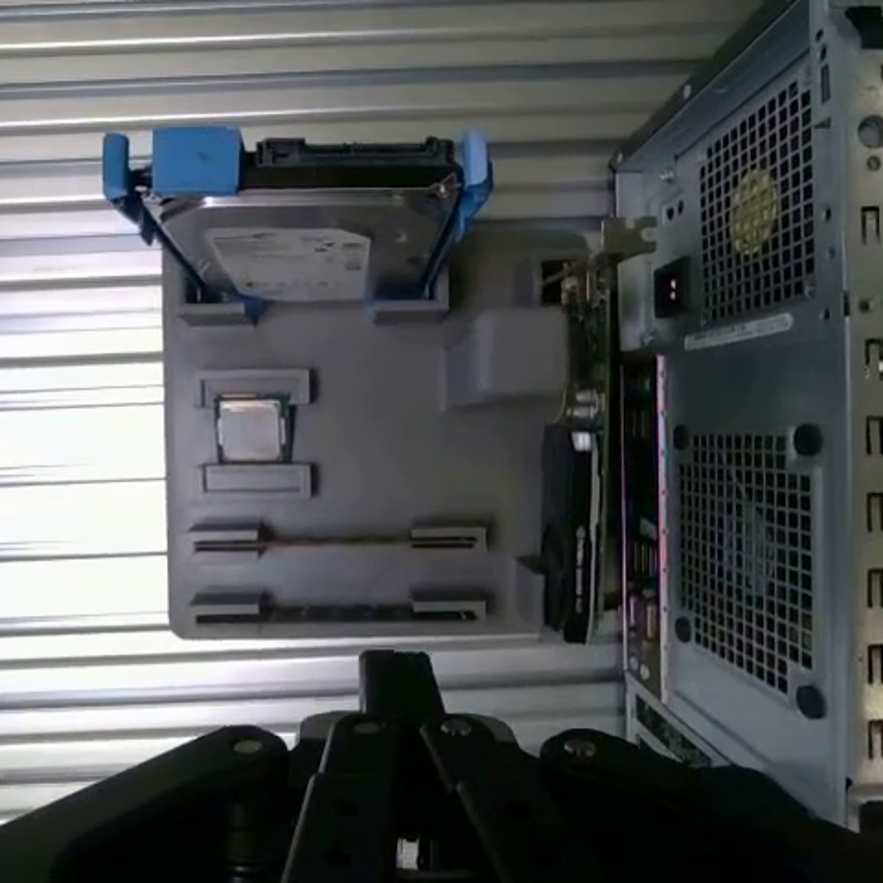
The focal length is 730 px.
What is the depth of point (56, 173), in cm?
37.2
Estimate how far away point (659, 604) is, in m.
0.327
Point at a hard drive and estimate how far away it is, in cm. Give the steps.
Position in the image: (280, 221)
Edge pixels: (129, 218), (466, 225)
Size in the image = √((466 − 129)² + (225 − 218)²) = 337 px
Real size ≈ 11.3 cm
Distance = focal length × real size ÷ size in the image = 730 × 11.3 ÷ 337 = 24.5 cm
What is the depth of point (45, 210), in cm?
37.2
